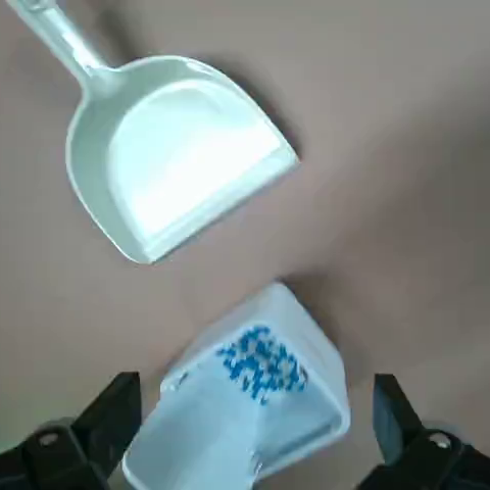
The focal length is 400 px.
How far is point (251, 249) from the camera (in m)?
0.47
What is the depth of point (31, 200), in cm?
48.3
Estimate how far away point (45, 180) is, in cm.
47.4
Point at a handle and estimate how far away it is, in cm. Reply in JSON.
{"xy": [46, 19], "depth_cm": 35.8}
